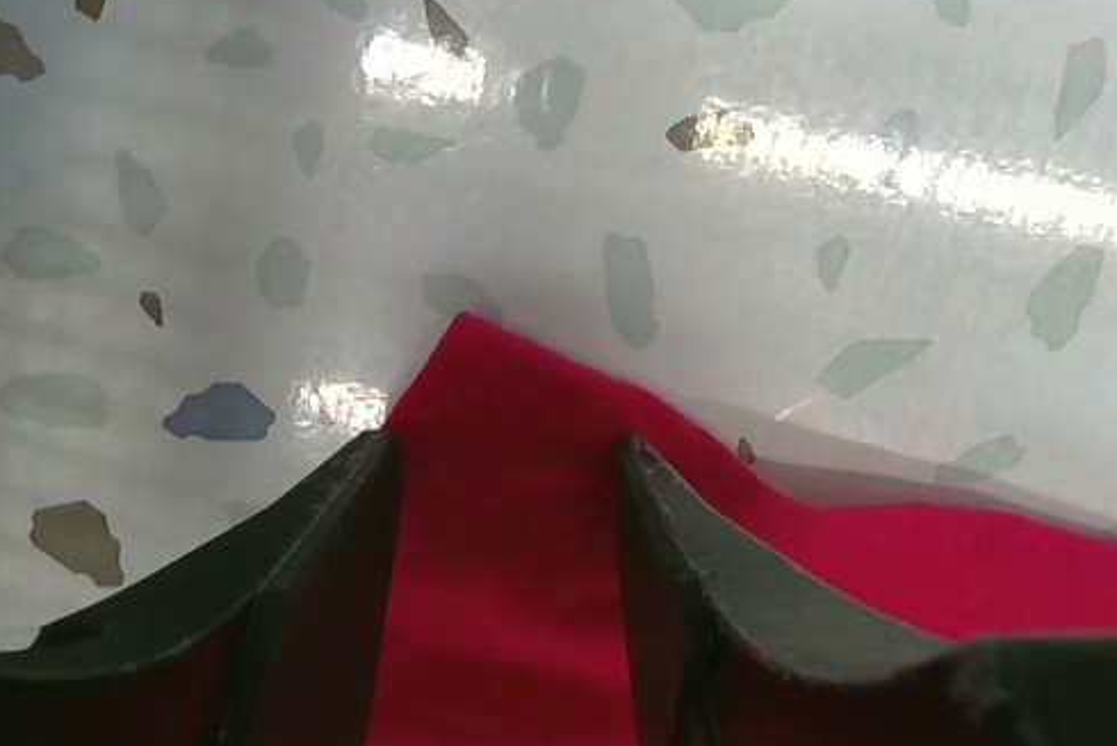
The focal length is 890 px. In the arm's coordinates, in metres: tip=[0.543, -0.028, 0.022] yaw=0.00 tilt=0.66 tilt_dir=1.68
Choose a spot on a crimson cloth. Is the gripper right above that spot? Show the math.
Crimson cloth: pixel (504, 719)
Spot straight below the gripper: (505, 444)
Offset right in the picture ≈ 0.000 m
Offset up in the picture ≈ -0.052 m
Picture right, in the arm's axes = (cos(yaw), sin(yaw)) = (cos(0.00), sin(0.00)) = (1.000, 0.000)
Picture up, in the arm's axes = (-sin(yaw), cos(yaw)) = (0.000, 1.000)
Move = offset right × picture right + offset up × picture up = 0.000 × (1.000, 0.000) + (-0.052) × (0.000, 1.000) = (0.000, -0.052) m
Target = tip + move = (0.543, -0.028) + (0.000, -0.052) = (0.543, -0.080) m
Length of the move = √(0.000² + (-0.052)²) = 0.052 m
Lined up (within 0.02 m)? 0.052 ≥ 0.02, so no
